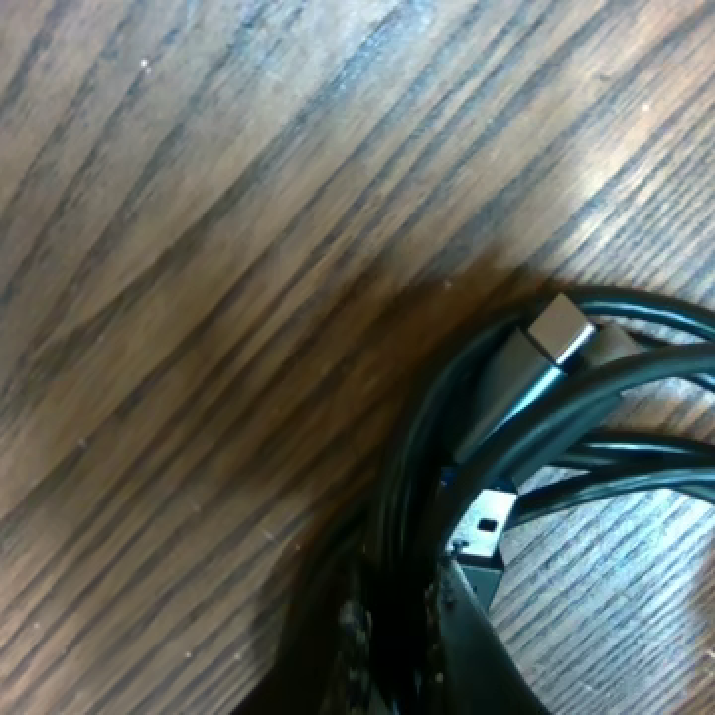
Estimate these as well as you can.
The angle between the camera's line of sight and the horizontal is 74 deg.
